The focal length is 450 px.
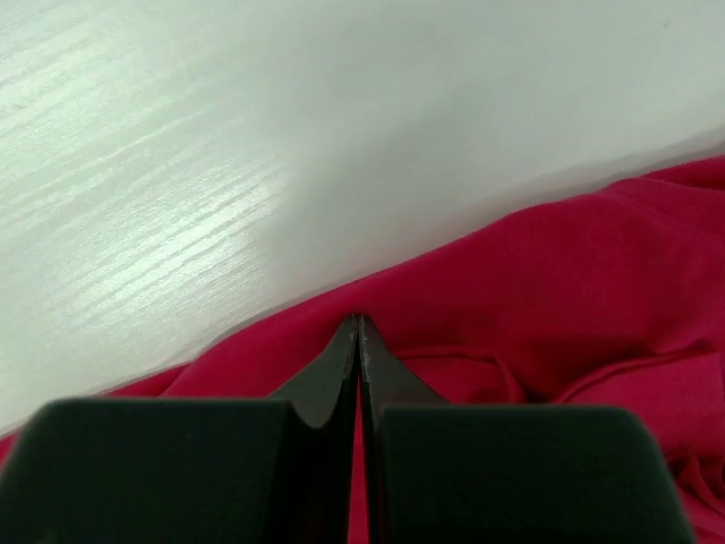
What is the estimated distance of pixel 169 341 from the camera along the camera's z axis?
0.16m

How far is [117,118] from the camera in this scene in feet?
0.45

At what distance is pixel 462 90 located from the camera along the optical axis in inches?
5.86

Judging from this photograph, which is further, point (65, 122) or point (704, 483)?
point (704, 483)

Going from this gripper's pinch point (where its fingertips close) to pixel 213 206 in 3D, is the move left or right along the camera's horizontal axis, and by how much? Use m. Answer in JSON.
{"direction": "left", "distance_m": 0.048}

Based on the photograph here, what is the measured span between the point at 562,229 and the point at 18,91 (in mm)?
178

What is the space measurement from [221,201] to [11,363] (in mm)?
93

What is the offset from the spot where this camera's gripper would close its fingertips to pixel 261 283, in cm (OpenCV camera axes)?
(-3.3, -1.4, 0.7)

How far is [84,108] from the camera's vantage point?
0.448 feet

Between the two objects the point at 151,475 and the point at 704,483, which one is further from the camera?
the point at 704,483

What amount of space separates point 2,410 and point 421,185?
169mm

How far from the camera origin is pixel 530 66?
0.491ft

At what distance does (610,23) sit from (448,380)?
13.4cm

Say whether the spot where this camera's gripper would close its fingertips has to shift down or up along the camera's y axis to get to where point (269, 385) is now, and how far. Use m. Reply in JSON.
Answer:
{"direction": "down", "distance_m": 0.022}

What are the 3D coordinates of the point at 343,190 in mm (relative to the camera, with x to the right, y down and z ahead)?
(-7, -28, 152)

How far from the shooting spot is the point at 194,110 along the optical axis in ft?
0.46

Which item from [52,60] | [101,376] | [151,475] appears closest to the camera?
[151,475]

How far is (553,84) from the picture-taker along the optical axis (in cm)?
15.2

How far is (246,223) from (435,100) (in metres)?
0.08

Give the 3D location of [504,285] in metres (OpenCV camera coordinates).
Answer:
(0.048, 0.005, 0.153)

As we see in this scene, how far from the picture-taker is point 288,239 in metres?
0.15

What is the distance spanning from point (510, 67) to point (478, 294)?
78 mm

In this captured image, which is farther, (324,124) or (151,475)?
(324,124)

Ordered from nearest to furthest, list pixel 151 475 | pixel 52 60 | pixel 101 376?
pixel 151 475 → pixel 52 60 → pixel 101 376

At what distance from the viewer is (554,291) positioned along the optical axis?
0.15 meters

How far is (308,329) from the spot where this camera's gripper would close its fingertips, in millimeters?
16

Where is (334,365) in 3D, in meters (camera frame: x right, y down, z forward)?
(-0.007, 0.021, 0.100)
